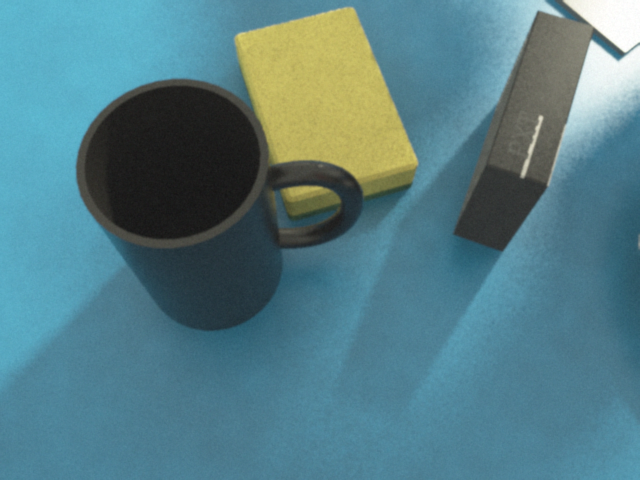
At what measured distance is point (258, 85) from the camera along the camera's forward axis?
0.348m

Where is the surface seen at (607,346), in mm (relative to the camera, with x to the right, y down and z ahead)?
(135, 50, 323)

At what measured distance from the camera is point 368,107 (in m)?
0.343

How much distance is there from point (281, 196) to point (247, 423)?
4.43 inches

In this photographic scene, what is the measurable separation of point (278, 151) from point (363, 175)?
4.3cm

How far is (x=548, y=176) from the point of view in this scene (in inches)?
10.81

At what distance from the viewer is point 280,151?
0.333 metres

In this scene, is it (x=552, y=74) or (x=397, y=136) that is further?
(x=397, y=136)

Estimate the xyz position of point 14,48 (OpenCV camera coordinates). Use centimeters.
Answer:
(-17.2, -10.8, 38.6)

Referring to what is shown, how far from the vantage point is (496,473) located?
0.989 ft

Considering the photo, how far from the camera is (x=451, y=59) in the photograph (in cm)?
38.5

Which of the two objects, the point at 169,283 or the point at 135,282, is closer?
the point at 169,283

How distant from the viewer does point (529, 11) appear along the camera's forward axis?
398 millimetres

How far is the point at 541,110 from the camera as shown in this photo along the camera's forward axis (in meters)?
0.286

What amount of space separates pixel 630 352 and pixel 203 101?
0.225m

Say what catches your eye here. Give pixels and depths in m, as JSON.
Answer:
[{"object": "box", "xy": [525, 131], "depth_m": 0.283}]

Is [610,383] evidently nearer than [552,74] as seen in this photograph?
No

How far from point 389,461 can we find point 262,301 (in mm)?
91
